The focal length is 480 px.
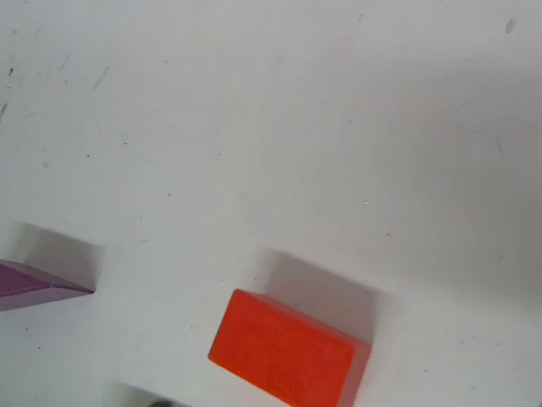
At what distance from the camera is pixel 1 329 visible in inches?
11.84

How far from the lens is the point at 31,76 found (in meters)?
0.350

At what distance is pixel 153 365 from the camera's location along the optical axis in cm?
25.6

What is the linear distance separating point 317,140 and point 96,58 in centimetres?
17.1

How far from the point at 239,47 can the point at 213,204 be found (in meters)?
0.090

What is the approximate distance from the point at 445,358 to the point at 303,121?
5.08 inches

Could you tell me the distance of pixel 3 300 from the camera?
273 millimetres

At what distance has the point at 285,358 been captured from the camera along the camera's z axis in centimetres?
20.0

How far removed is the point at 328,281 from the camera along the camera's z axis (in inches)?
8.98

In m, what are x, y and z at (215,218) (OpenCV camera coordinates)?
(-0.027, 0.006, 0.262)

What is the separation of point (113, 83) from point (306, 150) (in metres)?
0.144

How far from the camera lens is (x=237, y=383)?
0.773 ft

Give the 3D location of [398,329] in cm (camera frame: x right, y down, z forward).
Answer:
(5.8, 5.1, 21.1)

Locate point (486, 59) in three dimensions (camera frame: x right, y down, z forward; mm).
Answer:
(109, -68, 222)

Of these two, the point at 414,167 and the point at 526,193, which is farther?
the point at 414,167

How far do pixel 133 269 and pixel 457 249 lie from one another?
0.170m

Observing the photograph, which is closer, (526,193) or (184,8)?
(526,193)

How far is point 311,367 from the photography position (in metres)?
0.195

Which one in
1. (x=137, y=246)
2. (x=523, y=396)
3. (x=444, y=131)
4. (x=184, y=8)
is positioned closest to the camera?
(x=523, y=396)

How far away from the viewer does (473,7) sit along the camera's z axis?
0.232 metres

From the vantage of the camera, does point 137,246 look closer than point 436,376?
No

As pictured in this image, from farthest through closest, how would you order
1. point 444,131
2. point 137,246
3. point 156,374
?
1. point 137,246
2. point 156,374
3. point 444,131

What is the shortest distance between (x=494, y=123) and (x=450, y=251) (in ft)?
0.201
